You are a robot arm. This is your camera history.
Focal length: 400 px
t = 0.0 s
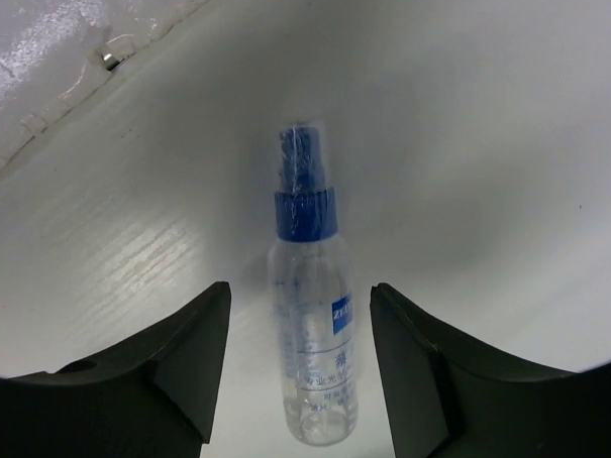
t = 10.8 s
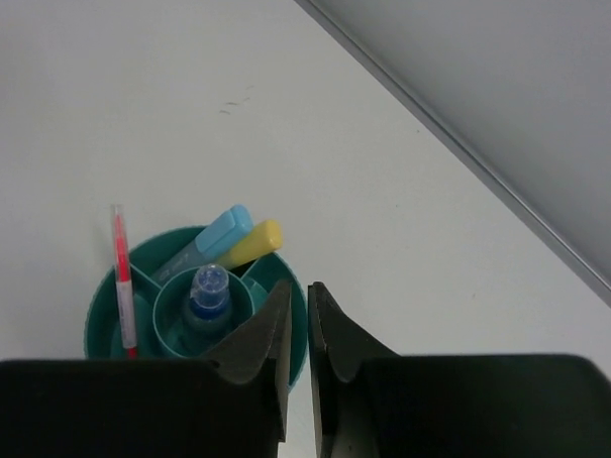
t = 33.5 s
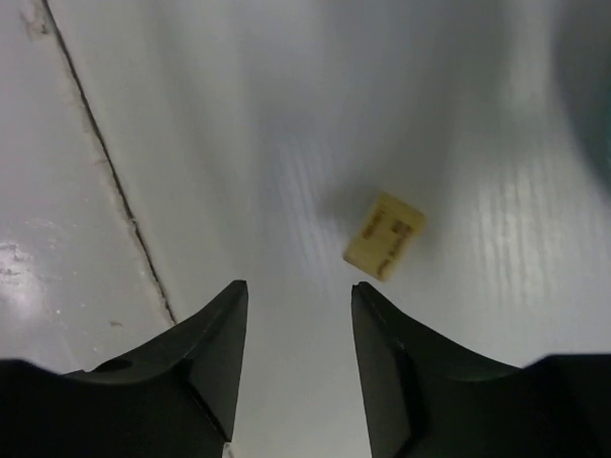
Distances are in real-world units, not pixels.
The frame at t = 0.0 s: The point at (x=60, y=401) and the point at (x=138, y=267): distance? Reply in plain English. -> Close to 12cm.
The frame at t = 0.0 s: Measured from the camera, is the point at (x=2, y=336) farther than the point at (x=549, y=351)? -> no
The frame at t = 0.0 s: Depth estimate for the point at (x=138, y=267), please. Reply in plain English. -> 16cm.
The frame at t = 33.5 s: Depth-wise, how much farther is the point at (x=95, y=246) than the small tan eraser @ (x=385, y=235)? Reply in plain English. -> The point at (x=95, y=246) is farther by 7cm.
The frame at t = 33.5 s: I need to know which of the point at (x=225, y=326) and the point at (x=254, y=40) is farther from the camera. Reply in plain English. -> The farther one is the point at (x=254, y=40).
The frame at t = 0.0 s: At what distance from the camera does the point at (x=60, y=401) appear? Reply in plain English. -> Depth: 5cm.
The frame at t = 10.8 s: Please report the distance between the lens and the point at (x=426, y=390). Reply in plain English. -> About 3cm.
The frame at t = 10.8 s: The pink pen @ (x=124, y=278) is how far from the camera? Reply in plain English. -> Roughly 27cm.
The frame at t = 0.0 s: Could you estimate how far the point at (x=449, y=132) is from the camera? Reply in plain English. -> I'd estimate 16cm.
